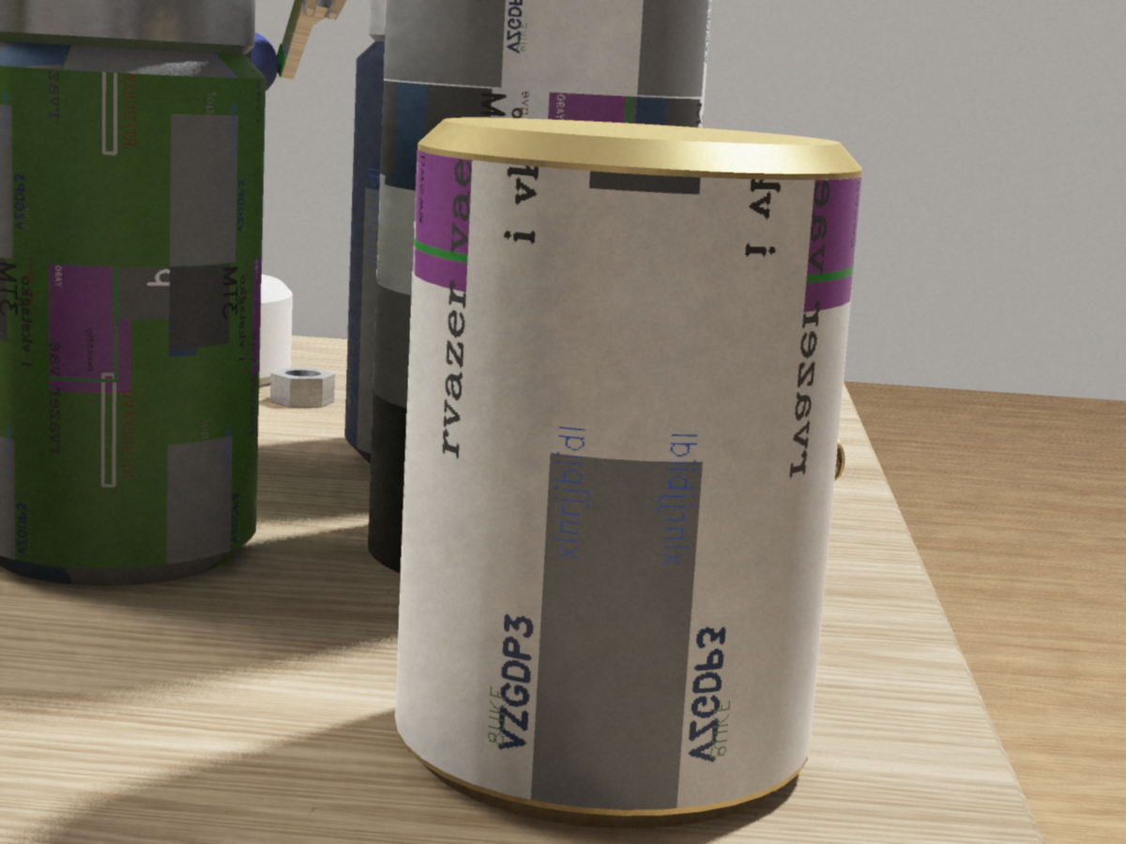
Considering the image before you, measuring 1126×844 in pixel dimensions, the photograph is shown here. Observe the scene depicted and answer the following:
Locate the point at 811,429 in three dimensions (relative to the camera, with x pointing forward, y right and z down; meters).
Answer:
(0.277, 0.040, 0.001)

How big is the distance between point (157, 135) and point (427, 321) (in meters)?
0.116

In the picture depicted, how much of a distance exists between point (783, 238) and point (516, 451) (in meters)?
0.052

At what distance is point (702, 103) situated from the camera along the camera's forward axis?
0.406 meters

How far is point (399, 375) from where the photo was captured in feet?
1.321

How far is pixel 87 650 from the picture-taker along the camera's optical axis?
0.347 metres

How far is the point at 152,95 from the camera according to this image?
0.363 metres

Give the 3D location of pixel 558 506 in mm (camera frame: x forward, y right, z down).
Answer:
(266, -1, 13)

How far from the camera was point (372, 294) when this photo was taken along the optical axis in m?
0.495

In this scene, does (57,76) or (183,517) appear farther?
(183,517)

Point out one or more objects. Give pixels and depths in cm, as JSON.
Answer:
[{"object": "nut", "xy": [302, 387], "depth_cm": 59.0}]

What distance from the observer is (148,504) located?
0.381 metres

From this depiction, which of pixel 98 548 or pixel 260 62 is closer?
pixel 98 548

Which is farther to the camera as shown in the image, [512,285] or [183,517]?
[183,517]

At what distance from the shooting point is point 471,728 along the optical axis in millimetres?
280

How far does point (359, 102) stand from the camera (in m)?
0.496

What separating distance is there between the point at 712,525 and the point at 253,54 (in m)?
0.887

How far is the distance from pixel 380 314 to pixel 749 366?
163mm
